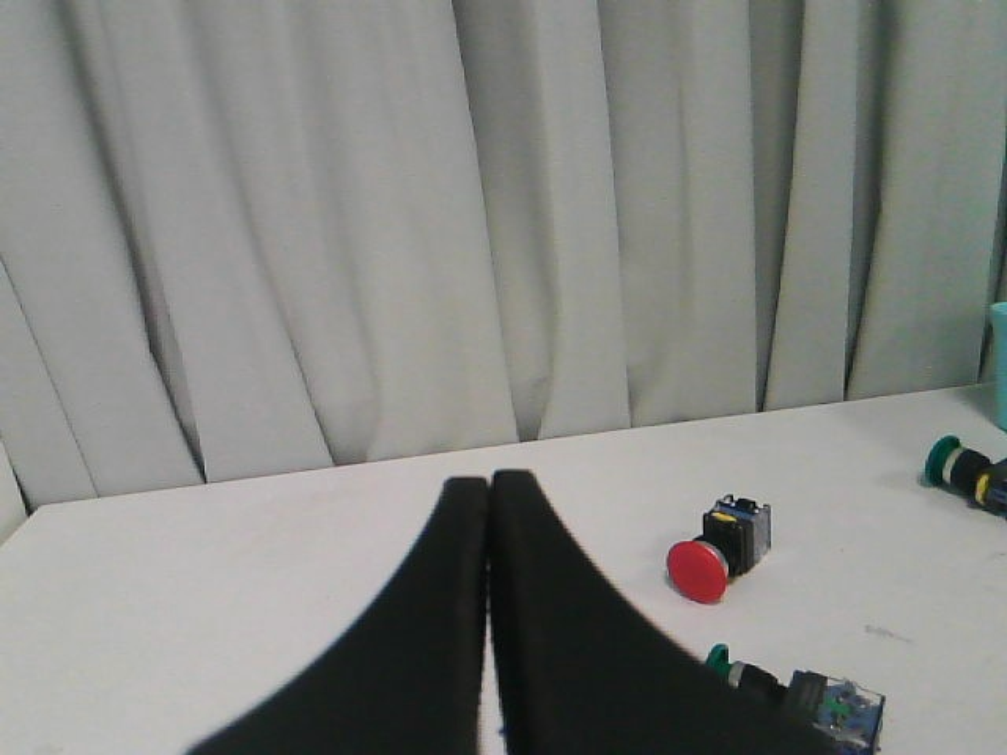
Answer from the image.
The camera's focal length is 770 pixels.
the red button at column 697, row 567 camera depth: 458 mm.
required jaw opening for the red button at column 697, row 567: 35 mm.
